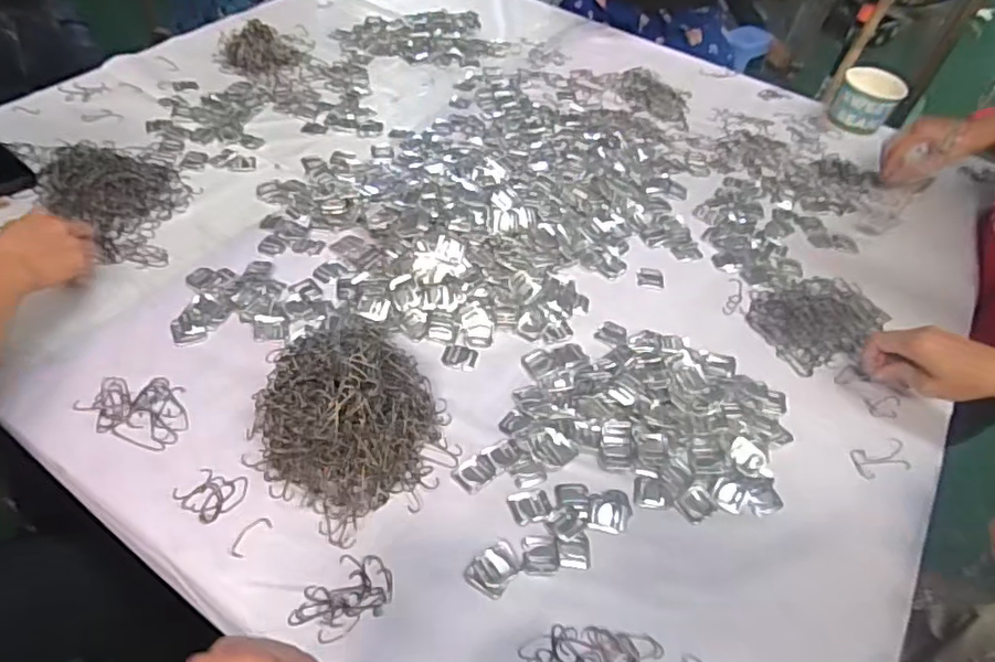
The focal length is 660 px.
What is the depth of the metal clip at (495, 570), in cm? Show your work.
Edge pixels: (509, 544), (475, 589)
Actual span ≈ 4.7 cm
Apparent span = √((509 - 475)² + (589 - 544)²) = 56 px
Distance from the camera = focal length · actual span / apparent span = 660 · 4.7 / 56 = 55.4 cm
